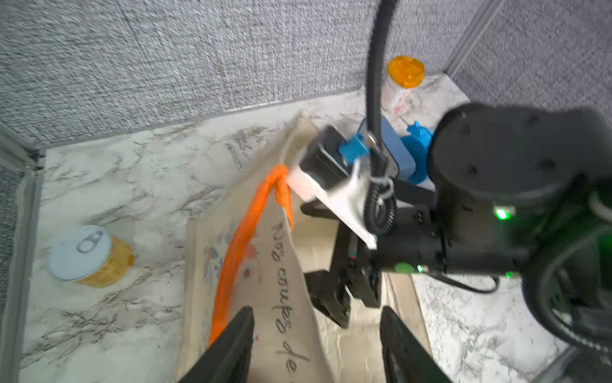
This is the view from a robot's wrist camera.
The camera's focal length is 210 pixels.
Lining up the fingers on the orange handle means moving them three centimetres left and three centimetres up.
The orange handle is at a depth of fifteen centimetres.
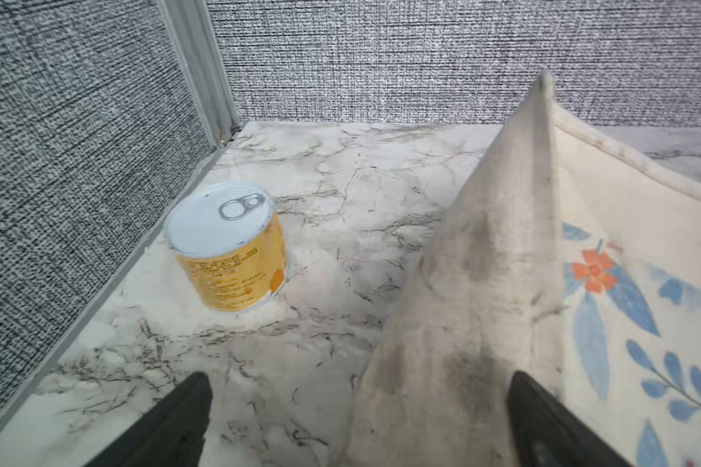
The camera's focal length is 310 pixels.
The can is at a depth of twenty centimetres.
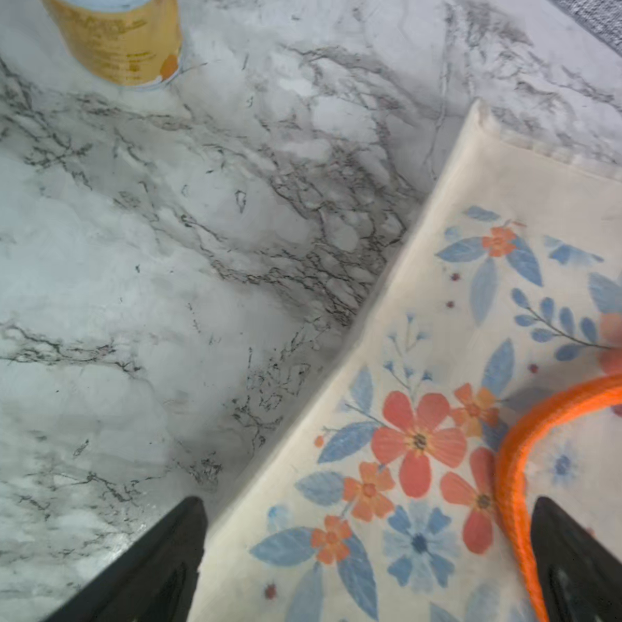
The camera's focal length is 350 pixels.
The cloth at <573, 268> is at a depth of twenty centimetres.
